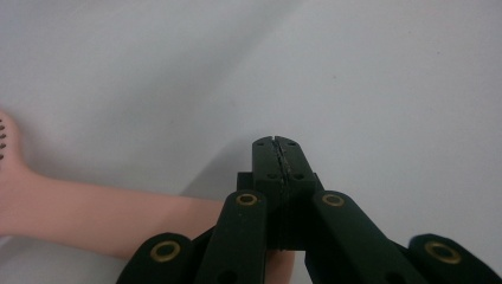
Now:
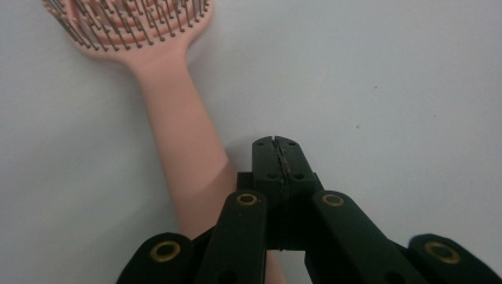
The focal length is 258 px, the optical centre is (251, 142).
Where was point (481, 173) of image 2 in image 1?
out of view
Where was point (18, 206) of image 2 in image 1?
out of view
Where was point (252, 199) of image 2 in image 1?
on the gripper
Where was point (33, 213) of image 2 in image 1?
out of view
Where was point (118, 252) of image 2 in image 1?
out of view
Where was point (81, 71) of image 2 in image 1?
out of view
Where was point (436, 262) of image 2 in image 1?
on the gripper
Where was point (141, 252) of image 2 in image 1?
on the gripper
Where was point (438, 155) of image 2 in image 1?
out of view
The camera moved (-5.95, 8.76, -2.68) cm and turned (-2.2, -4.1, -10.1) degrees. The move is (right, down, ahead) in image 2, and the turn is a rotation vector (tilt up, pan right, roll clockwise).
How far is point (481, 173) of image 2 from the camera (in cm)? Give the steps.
Match in image 1: out of view, so can't triangulate
Depth by eye ≈ 13.3 cm
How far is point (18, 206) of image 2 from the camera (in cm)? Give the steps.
Match in image 1: out of view, so can't triangulate
Depth by eye ≈ 11.0 cm
